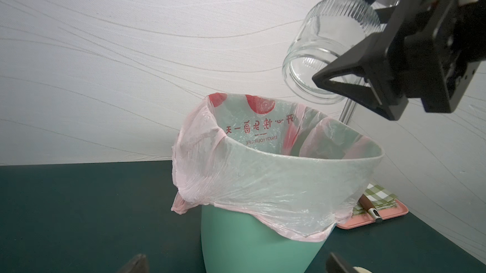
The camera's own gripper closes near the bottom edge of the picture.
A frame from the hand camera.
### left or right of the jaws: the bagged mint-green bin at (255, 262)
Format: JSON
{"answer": "right"}

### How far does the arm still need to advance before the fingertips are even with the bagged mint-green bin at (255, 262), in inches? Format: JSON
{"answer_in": 3.9}

